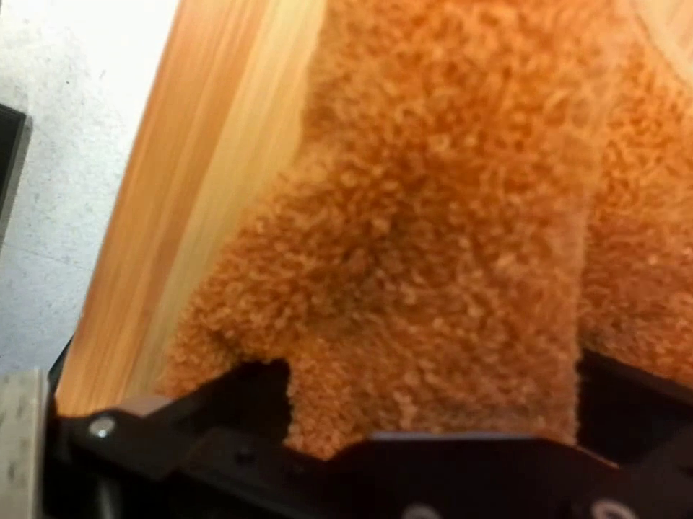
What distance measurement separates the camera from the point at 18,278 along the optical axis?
2.292 feet

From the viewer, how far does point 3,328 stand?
0.718 meters

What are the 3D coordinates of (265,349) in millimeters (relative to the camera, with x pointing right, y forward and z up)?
(-18, 115, -20)

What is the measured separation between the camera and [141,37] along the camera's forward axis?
62.6cm

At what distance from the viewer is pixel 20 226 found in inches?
26.64

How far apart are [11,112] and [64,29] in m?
0.119

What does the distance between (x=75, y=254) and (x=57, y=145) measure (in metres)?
0.148

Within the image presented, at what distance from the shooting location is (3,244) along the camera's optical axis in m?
0.681

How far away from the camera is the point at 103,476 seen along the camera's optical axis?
8.1 cm

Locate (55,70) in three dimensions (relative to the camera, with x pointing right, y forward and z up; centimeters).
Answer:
(-35.5, 62.2, 23.2)

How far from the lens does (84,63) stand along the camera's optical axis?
625 millimetres

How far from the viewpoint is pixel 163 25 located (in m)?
0.626

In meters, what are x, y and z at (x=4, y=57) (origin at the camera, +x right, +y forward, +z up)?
(-0.411, 0.608, 0.244)

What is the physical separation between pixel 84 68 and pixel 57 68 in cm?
3.2

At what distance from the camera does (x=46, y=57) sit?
615mm

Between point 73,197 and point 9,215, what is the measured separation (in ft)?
0.290
